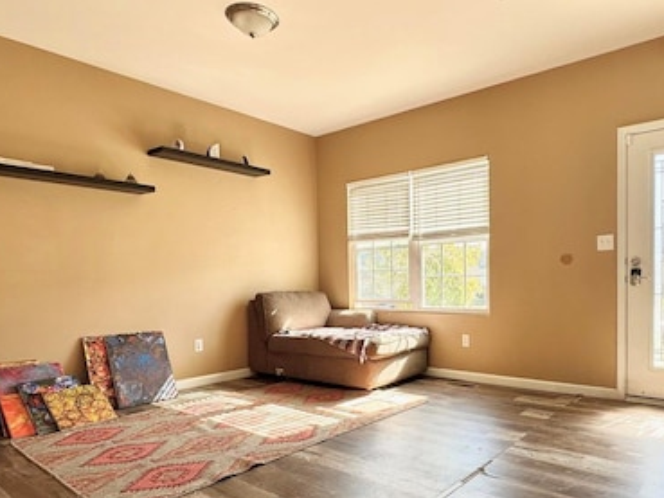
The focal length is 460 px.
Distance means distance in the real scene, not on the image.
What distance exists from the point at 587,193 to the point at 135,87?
3.71m

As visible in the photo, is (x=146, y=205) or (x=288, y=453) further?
(x=146, y=205)

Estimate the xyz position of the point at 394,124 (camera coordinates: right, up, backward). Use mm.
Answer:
(680, 1214, -4746)

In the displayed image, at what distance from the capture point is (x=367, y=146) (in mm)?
4961

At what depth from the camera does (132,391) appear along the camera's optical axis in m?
3.73

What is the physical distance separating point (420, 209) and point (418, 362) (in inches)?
58.3

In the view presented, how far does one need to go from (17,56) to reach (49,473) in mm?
2798

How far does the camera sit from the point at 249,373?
186 inches

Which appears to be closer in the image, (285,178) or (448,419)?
(448,419)

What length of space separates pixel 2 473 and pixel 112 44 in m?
2.78

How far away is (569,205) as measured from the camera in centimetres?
344

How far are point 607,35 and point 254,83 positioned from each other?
273 centimetres

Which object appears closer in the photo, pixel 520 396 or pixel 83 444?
pixel 83 444

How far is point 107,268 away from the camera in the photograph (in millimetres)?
3975

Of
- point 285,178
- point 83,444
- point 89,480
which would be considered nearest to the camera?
point 89,480

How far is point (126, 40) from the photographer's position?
3618 mm

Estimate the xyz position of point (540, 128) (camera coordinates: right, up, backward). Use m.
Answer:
(1.72, 0.97, -3.66)

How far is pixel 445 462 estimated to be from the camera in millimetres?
2169

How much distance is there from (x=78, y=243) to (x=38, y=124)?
85 centimetres

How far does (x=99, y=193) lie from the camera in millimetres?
3993

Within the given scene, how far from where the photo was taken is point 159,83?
4321 millimetres

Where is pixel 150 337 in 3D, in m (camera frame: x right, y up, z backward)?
(-1.44, -0.75, -4.05)

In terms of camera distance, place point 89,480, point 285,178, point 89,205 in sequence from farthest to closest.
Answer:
point 285,178, point 89,205, point 89,480
